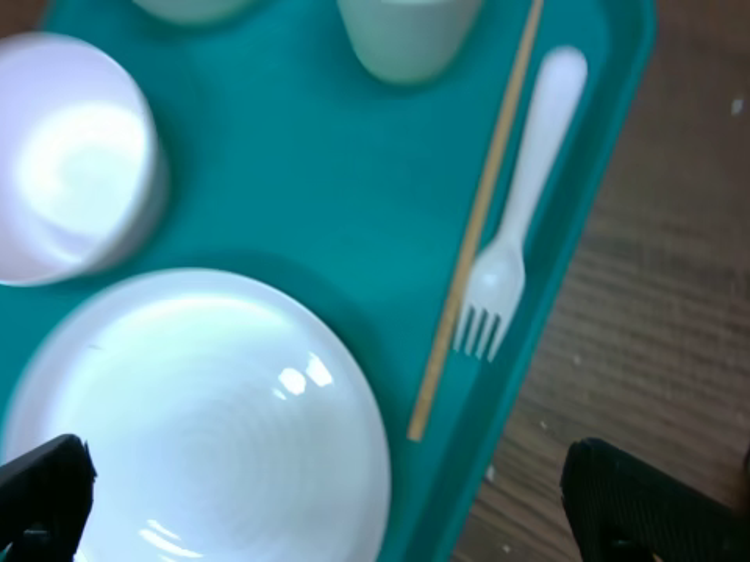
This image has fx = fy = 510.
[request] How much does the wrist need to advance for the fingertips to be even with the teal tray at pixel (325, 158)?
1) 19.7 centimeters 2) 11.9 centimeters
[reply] 1
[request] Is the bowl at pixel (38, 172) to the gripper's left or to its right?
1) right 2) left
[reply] 2
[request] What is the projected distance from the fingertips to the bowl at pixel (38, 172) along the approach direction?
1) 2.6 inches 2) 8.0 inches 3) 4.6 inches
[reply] 2
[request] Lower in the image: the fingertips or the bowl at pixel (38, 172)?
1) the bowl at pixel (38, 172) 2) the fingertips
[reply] 2
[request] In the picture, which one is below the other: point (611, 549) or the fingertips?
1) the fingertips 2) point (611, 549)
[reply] 2
